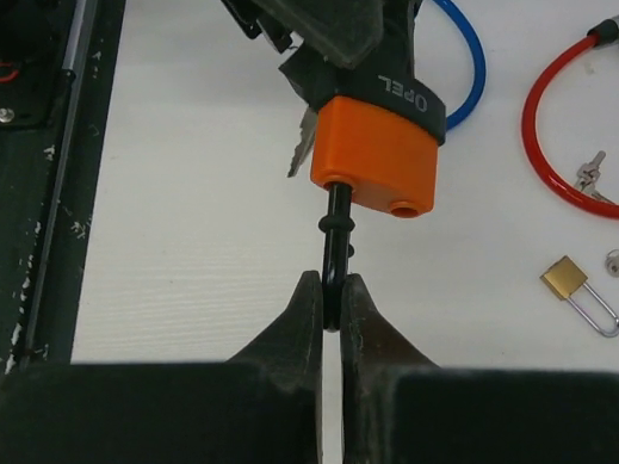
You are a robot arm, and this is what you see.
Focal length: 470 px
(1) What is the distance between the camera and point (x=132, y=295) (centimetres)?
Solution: about 39.4 centimetres
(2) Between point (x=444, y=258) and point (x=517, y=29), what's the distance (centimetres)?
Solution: about 28.5 centimetres
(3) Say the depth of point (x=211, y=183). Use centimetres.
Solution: about 43.1 centimetres
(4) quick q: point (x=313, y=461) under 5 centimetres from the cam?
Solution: no
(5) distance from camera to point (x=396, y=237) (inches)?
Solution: about 15.9 inches
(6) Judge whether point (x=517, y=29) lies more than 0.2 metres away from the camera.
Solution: yes
